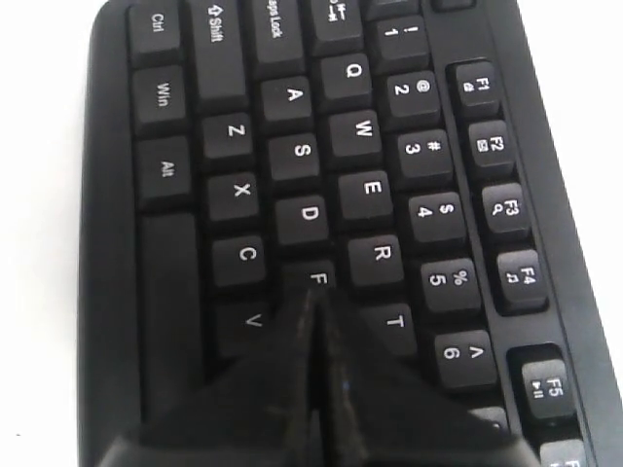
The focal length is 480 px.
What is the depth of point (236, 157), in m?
0.145
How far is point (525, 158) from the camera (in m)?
0.144
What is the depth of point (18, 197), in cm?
16.4
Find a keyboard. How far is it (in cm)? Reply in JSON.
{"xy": [355, 146], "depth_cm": 14.4}
